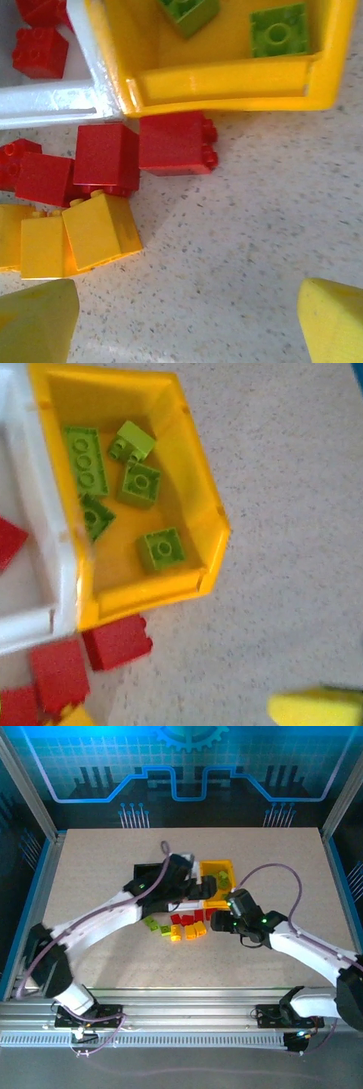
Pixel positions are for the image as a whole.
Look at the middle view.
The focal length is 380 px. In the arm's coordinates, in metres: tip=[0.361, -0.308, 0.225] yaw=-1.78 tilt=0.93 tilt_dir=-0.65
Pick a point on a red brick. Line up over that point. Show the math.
Red brick: at (115, 640)
Going straight down, the gripper lands at: (46, 687)
Gap right in the image ≈ 0.045 m
Gap up in the image ≈ 0.033 m
Image right, in the arm's axes = (cos(yaw), sin(yaw)) = (cos(-1.78), sin(-1.78)) = (-0.208, -0.978)
Image up, in the arm's axes = (-sin(yaw), cos(yaw)) = (0.978, -0.208)
Move = gap right · image right + gap up · image up = 0.045 · (-0.208, -0.978) + 0.033 · (0.978, -0.208) = (0.023, -0.051) m
New position = tip + move = (0.361, -0.308) + (0.023, -0.051) = (0.384, -0.359) m
Distance to move = √(0.023² + (-0.051)²) = 0.056 m
Lined up already (within 0.02 m)? 0.056 ≥ 0.02, so no
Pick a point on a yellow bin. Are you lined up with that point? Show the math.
Yellow bin: at (198, 515)
Going straight down, the gripper lands at: (46, 687)
Gap right in the image ≈ 0.099 m
Gap up in the image ≈ 0.132 m
Image right, in the arm's axes = (cos(yaw), sin(yaw)) = (cos(-1.78), sin(-1.78)) = (-0.208, -0.978)
Image up, in the arm's axes = (-sin(yaw), cos(yaw)) = (0.978, -0.208)
Move = gap right · image right + gap up · image up = 0.099 · (-0.208, -0.978) + 0.132 · (0.978, -0.208) = (0.109, -0.124) m
New position = tip + move = (0.361, -0.308) + (0.109, -0.124) = (0.470, -0.432) m
Distance to move = √(0.109² + (-0.124)²) = 0.165 m
Lined up (within 0.02 m)? 0.165 ≥ 0.02, so no
